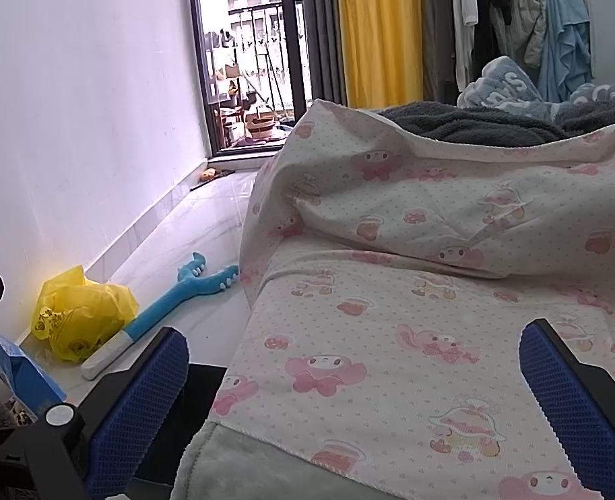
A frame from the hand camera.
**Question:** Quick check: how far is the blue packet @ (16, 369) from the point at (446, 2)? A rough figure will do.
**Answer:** 216cm

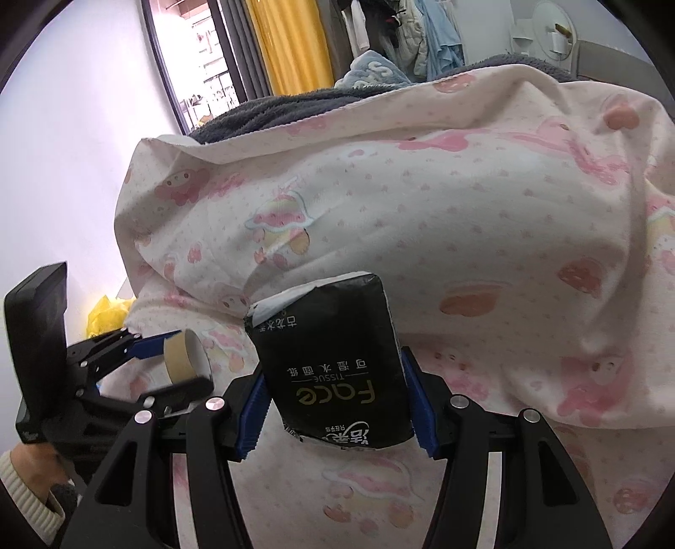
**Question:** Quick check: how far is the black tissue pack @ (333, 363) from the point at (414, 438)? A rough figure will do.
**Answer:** 8cm

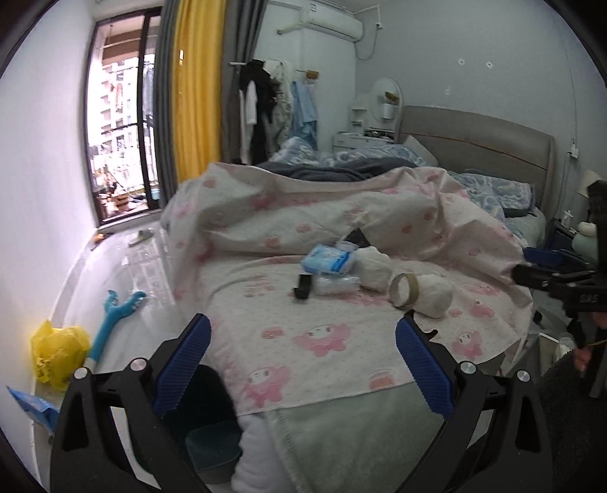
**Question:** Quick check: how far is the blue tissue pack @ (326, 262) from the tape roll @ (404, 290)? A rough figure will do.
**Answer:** 12cm

